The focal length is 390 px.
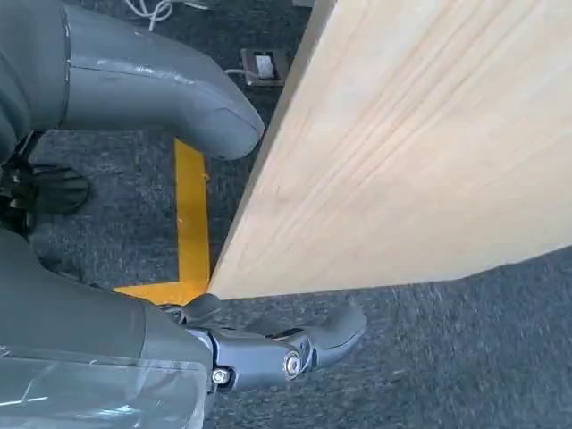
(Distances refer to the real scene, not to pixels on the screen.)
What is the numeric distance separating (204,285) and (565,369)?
81.8 centimetres

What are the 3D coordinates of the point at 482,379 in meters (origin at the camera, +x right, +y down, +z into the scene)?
(0.406, 0.343, 0.818)

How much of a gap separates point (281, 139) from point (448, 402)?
0.765 m

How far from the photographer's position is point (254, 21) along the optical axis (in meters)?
1.003

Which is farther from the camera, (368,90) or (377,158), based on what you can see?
(377,158)

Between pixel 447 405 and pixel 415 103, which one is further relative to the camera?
pixel 447 405

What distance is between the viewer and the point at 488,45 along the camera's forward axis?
0.587ft

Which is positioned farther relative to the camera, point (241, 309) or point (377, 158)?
point (241, 309)

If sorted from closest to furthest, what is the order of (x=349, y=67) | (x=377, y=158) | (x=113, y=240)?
(x=349, y=67), (x=377, y=158), (x=113, y=240)

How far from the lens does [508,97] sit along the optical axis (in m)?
0.222

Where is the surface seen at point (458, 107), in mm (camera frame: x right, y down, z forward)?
(98, -61, 225)

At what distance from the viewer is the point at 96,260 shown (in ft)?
2.326

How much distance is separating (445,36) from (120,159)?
29.01 inches

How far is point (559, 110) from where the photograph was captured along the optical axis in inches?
9.58

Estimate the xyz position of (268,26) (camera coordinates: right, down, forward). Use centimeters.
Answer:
(-4.7, -49.3, 101.2)

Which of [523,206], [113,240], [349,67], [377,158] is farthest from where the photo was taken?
[113,240]

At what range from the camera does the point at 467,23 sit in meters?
0.165

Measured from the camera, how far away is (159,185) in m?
0.788

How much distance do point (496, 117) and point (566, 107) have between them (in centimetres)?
4.1

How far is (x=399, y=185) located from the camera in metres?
0.324

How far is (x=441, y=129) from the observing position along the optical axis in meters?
0.246

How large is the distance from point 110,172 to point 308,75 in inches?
27.26

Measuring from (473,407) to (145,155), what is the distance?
2.774ft
